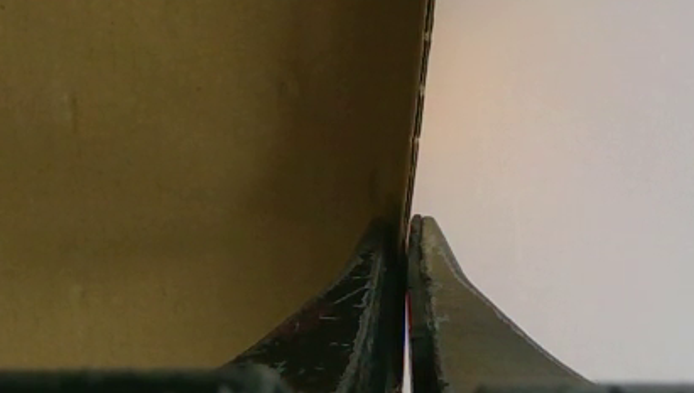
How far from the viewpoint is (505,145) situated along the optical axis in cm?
70.2

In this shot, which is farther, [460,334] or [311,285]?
[311,285]

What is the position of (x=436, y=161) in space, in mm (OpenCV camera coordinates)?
(89, -35, 711)

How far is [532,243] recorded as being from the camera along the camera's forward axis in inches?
26.39

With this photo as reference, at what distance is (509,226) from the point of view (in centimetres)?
67.8

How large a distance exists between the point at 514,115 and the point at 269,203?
1.957ft

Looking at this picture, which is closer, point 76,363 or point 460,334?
point 460,334

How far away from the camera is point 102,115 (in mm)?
140

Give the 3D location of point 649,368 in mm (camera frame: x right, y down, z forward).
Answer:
(261, 149, 621)

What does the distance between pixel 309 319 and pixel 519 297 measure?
1.944ft

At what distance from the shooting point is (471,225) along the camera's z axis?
68.6 cm

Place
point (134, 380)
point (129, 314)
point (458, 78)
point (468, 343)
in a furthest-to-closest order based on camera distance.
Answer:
point (458, 78), point (129, 314), point (468, 343), point (134, 380)

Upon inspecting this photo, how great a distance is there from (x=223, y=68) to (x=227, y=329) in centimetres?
5.4

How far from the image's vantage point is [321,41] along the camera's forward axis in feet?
0.444

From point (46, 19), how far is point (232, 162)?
4.2 centimetres

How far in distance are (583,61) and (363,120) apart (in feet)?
2.068

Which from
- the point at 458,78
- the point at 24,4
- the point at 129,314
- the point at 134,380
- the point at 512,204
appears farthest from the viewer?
the point at 458,78

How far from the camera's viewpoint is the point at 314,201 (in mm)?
145

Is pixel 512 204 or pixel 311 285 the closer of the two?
pixel 311 285

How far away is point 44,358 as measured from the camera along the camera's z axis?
0.513ft

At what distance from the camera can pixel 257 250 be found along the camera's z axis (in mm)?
149

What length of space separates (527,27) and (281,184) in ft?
2.116

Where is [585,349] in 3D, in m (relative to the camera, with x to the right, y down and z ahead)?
(0.209, 0.134, 0.635)
